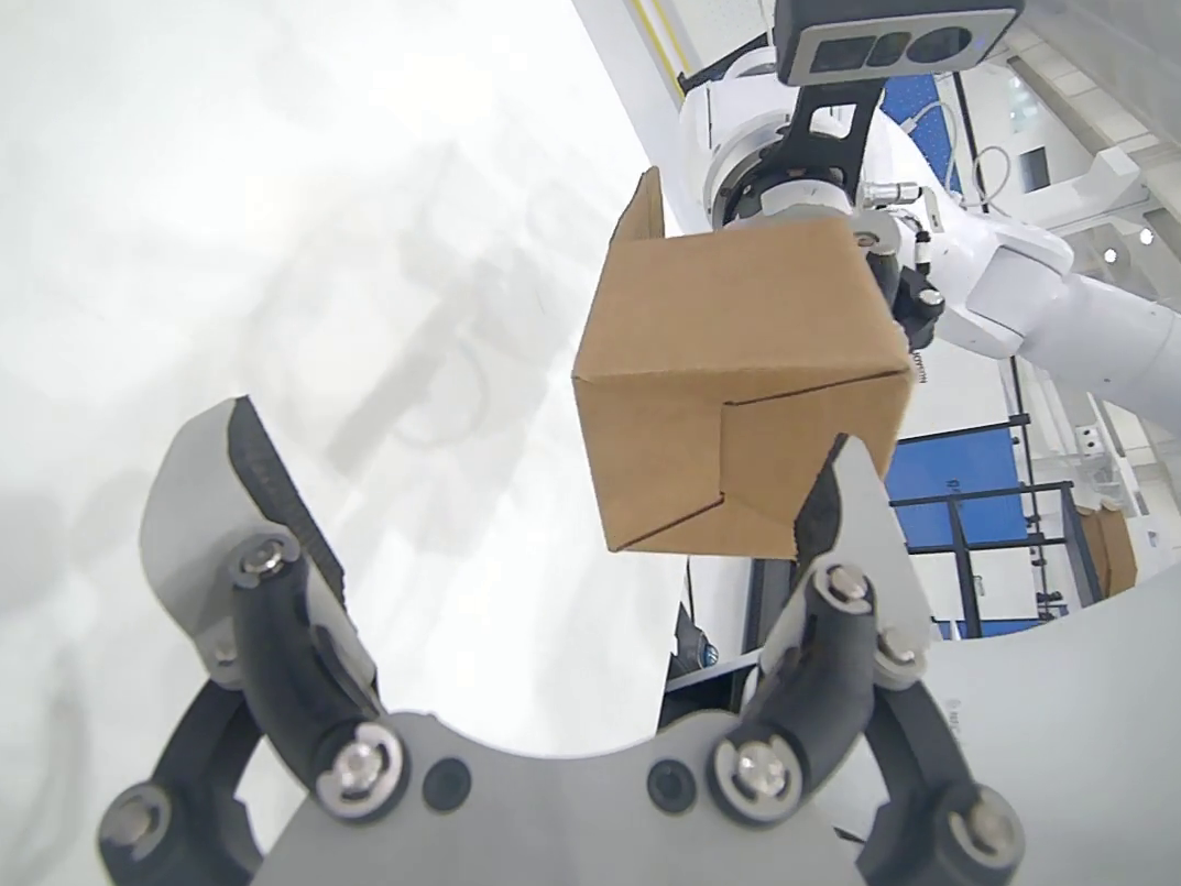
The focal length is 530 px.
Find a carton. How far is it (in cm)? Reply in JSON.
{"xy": [741, 352], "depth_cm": 12.7}
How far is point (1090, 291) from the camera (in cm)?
37.6
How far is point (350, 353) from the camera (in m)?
0.26
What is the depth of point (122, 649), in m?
0.17
